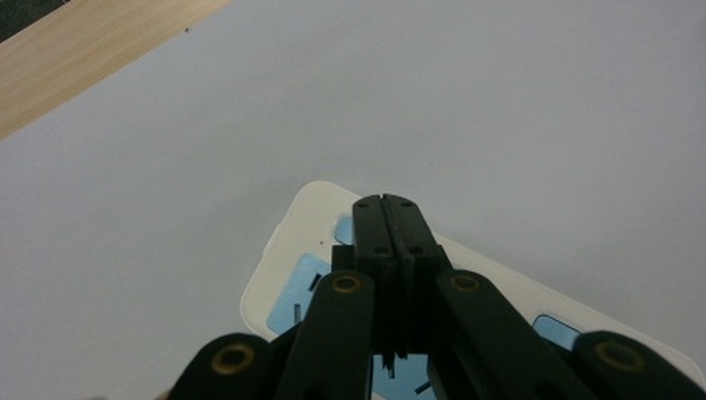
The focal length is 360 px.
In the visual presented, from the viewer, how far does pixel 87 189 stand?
0.674 ft

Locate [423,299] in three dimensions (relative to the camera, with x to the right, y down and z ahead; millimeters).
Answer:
(15, 21, 79)

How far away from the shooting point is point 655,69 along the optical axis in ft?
0.597

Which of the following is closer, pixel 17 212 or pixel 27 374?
pixel 27 374

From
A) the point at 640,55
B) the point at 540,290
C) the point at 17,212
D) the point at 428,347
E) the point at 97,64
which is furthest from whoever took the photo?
the point at 97,64

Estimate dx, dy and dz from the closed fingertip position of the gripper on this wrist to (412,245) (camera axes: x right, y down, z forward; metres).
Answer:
(0.004, 0.003, -0.031)

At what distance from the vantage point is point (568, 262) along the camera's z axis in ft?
0.554

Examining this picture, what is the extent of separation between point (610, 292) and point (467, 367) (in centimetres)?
14.7

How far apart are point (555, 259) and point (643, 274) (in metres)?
0.039

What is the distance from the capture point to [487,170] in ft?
0.592

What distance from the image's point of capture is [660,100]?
179 mm

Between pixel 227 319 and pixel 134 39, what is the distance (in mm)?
196

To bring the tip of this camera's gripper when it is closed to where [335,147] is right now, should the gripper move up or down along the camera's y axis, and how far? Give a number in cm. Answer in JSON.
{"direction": "up", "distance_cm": 3.5}

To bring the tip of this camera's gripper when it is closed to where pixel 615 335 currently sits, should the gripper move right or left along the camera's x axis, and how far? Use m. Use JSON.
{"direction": "right", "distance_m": 0.033}

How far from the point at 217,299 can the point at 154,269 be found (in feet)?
0.130

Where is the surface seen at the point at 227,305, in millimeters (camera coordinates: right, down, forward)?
(-63, 53, 181)

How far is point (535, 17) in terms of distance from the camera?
19.6 centimetres

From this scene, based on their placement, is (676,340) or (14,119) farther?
(14,119)

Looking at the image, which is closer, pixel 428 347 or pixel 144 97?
pixel 428 347

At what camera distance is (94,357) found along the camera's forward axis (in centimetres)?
18.4

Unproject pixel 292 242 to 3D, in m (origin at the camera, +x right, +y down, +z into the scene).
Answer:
(-0.026, 0.018, 0.153)

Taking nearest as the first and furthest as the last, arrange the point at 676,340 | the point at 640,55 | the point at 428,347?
the point at 428,347
the point at 676,340
the point at 640,55

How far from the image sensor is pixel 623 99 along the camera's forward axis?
0.180 metres

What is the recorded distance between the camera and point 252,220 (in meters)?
0.189

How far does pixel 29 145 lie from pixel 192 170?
11.0 centimetres

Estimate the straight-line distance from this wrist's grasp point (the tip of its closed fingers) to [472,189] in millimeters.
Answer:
83

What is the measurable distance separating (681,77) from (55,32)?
0.387 meters
